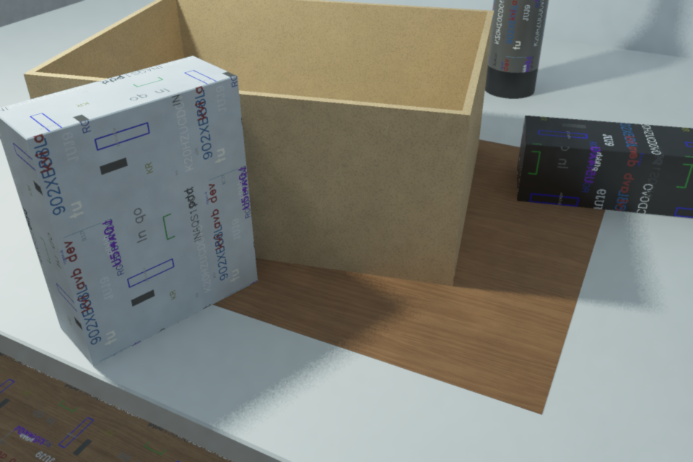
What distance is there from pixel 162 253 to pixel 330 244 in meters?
0.160

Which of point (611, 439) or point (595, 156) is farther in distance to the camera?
point (595, 156)

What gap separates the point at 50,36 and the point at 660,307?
113.9 cm

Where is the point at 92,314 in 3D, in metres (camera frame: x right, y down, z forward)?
(-0.195, 0.064, 0.514)

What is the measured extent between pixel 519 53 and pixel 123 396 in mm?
709

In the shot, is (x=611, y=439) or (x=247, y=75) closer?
(x=611, y=439)

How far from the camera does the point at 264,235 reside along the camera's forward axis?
2.102 feet

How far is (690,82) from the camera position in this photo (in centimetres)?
103.9

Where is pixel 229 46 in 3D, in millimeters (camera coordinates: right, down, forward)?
(-151, -237, 864)

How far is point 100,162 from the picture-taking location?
468 millimetres

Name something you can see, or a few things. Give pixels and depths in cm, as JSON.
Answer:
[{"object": "box", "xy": [135, 199], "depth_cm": 49.9}]

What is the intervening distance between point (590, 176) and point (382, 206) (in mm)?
259

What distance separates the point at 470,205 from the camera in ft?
2.425

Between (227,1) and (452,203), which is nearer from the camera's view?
(452,203)

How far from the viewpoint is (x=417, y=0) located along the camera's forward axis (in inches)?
51.27

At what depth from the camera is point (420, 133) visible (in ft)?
1.787

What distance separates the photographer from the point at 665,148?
0.696 meters

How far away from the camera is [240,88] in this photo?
893mm
